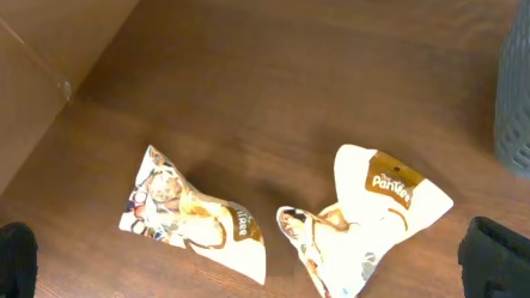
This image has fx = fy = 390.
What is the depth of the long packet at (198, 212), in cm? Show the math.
Physical size ~ 18.1 cm
Edges: (134, 187), (262, 237)
Apparent size = sqrt((262 - 134)**2 + (237 - 187)**2) = 137 px
Distance = focal length * physical size / apparent size = 390 * 18.1 / 137 = 51.5 cm
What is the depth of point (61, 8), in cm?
62.4
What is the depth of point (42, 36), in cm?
60.3
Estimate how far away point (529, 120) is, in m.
0.400
